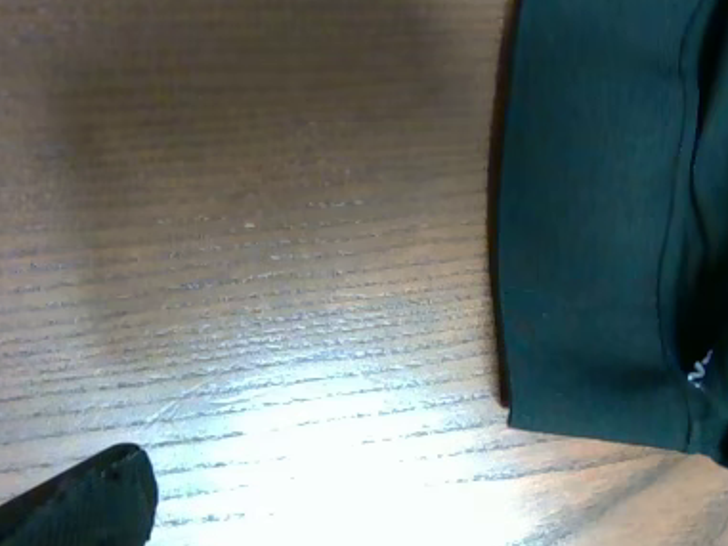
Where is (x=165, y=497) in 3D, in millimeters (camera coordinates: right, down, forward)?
(-53, 61, 179)

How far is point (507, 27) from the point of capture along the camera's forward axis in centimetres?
18.2

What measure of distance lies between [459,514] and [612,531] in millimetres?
56

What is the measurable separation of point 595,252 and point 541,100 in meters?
0.050

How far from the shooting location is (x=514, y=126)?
0.183 metres

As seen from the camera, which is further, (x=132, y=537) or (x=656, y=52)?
(x=656, y=52)

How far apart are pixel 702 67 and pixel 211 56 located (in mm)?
152

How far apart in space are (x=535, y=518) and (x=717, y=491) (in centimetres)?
7.1

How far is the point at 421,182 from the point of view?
0.598 feet

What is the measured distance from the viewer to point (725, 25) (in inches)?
7.37

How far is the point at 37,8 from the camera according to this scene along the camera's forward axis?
16.3cm

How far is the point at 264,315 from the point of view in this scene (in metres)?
0.179

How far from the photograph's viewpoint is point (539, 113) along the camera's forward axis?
7.21 inches

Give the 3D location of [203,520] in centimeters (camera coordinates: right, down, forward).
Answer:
(-4.4, 6.9, 18.1)

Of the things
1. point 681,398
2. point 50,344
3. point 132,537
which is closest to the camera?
point 132,537

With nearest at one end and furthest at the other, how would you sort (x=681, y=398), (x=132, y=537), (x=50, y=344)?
1. (x=132, y=537)
2. (x=50, y=344)
3. (x=681, y=398)

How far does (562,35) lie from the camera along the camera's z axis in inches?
7.15

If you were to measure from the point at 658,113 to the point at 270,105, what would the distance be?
0.118m

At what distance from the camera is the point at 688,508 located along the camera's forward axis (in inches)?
8.16

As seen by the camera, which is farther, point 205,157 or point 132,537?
point 205,157

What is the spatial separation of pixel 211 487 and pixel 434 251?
9.2cm

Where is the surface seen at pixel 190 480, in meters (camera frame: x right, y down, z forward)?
(-0.047, 0.057, 0.180)

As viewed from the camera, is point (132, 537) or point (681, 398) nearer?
point (132, 537)
